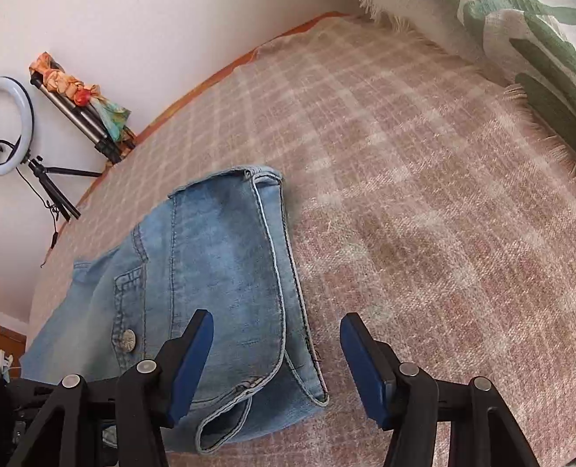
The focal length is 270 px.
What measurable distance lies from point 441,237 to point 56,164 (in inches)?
32.32

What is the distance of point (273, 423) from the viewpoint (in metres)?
0.12

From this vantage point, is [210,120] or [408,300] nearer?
[408,300]

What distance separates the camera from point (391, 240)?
0.487 feet

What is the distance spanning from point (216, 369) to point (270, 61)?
0.41 meters

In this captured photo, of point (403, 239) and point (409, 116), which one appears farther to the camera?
point (409, 116)

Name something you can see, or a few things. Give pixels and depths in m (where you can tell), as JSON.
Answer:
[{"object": "tripod", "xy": [0, 127]}, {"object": "green-striped white pillow", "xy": [511, 7]}, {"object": "pants", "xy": [226, 282], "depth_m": 0.177}]

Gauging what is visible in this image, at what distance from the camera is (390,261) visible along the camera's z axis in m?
0.14

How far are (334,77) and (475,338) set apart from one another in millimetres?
272

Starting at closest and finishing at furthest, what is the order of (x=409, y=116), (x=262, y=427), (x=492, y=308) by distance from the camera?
(x=492, y=308) < (x=262, y=427) < (x=409, y=116)

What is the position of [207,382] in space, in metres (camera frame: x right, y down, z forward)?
(-0.048, 0.089, 0.141)

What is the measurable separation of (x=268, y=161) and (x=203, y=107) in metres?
0.23

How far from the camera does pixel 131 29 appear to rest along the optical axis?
1.153ft

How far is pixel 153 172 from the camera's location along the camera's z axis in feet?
1.16

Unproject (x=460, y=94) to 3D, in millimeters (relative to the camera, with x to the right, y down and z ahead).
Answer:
(143, -116, 172)

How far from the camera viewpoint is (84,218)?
462 millimetres

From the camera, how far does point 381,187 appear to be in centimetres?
16.8

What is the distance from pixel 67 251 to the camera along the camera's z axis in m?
0.44
